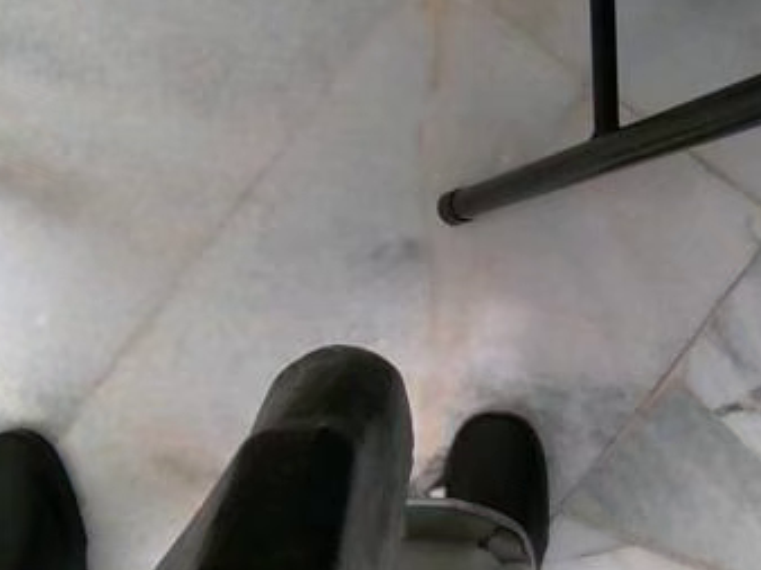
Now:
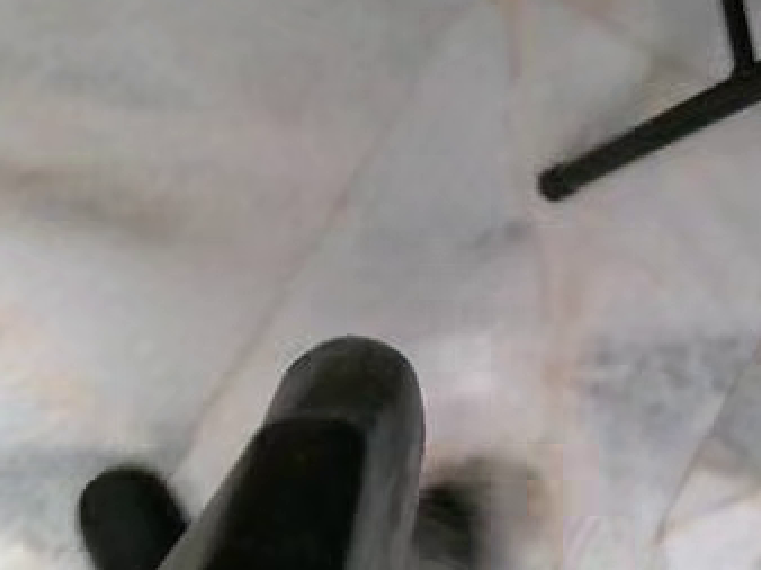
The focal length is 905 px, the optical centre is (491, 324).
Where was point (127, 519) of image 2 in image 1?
[11, 481]
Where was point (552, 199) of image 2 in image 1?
[453, 222]
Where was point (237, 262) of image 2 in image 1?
[135, 248]
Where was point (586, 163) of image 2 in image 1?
[477, 195]
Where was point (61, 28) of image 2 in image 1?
out of view
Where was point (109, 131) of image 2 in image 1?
[27, 102]
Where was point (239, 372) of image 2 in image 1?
[126, 356]
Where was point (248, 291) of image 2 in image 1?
[142, 278]
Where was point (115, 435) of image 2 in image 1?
[5, 400]
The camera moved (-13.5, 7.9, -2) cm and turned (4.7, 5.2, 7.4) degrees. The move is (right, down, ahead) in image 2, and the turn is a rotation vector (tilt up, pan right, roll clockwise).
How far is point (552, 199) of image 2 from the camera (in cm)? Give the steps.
Match in image 1: (453, 222)
Lens distortion: small
Corrected for the turn = (453, 222) rotated by (-4.7, -5.2, -7.4) degrees = (363, 307)
Shift in x = 363 - 552 = -189 px
Pixels from centre = 363 - 491 = -128 px
Depth = (focal length · move right - pixels from centre · move ahead) / shift = (905 · (-13.5) - (-128) · (-2)) / (-189) = (-12217.5 - 256) / (-189) = -12473.5 / (-189) = 66.0 cm
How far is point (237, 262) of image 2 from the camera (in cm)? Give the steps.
Match in image 1: (135, 248)
Lens distortion: small
Corrected for the turn = (135, 248) rotated by (-4.7, -5.2, -7.4) degrees = (35, 374)
Shift in x = 35 - 237 = -202 px
Pixels from centre = 35 - 491 = -456 px
Depth = (focal length · move right - pixels from centre · move ahead) / shift = (905 · (-13.5) - (-456) · (-2)) / (-202) = (-12217.5 - 912) / (-202) = -13129.5 / (-202) = 65.0 cm
